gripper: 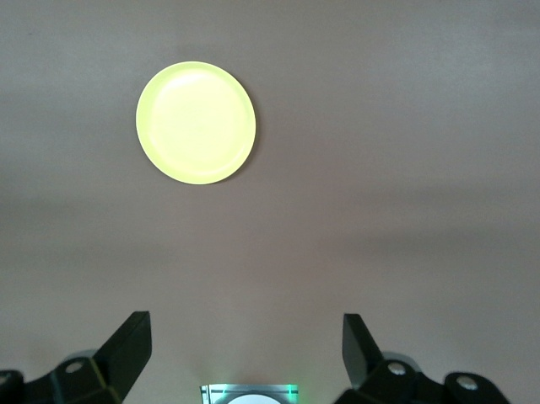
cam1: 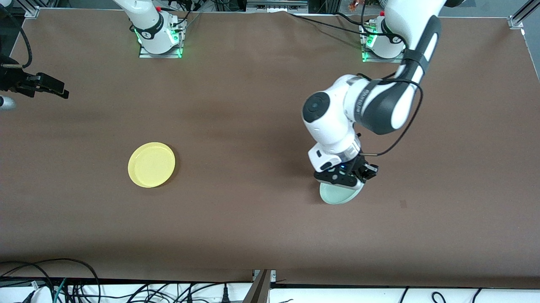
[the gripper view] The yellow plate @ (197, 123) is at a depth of 0.52 metres.
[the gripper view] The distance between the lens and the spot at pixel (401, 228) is 0.55 metres.
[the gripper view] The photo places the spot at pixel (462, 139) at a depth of 0.51 metres.
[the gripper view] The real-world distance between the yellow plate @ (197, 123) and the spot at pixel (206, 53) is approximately 0.11 metres.
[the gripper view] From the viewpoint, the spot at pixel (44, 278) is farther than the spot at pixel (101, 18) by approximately 0.11 metres.
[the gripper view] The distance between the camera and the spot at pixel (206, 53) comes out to 0.49 metres.
